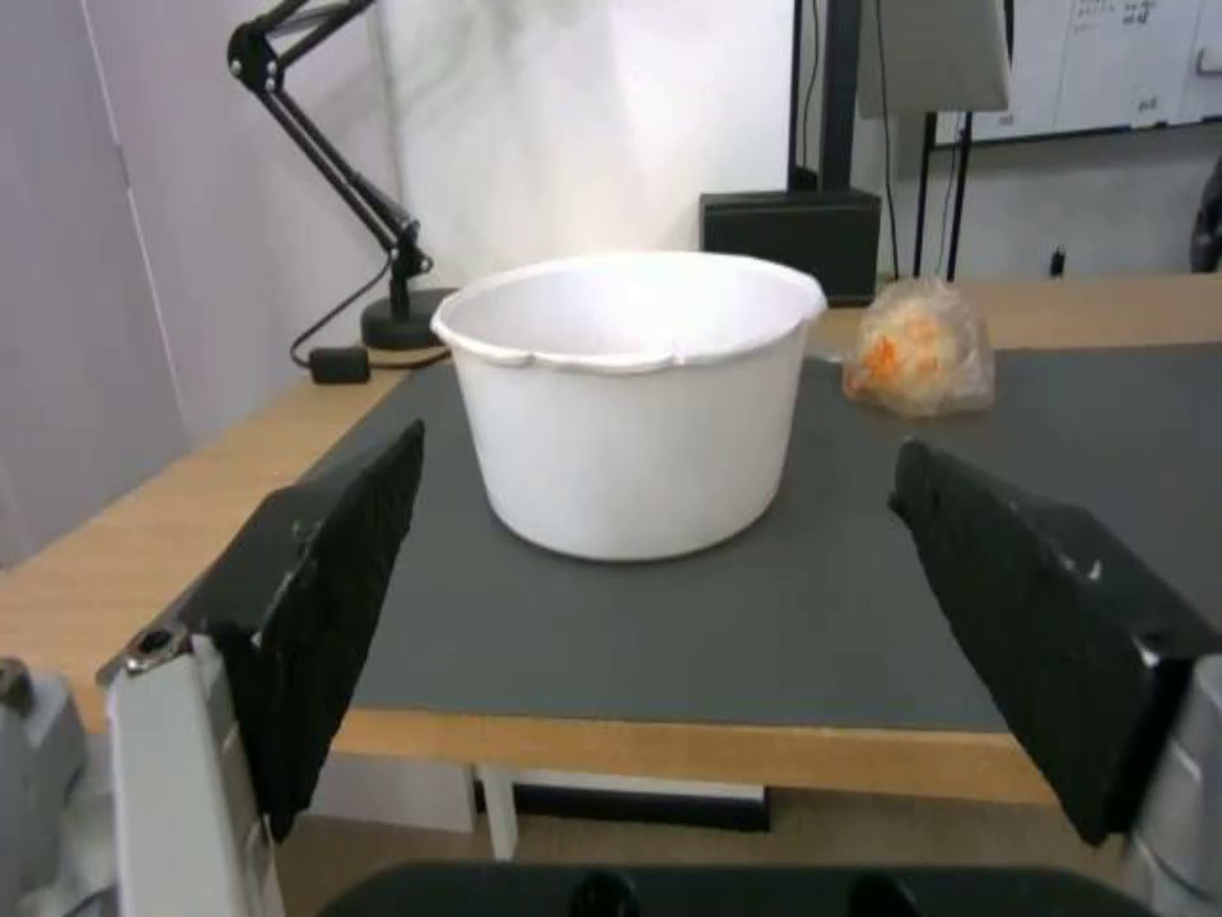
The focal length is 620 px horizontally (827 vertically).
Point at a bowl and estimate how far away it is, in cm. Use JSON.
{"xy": [638, 394], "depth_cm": 28.6}
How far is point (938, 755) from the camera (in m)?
0.24
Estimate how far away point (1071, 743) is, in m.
0.08
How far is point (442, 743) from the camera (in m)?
0.27
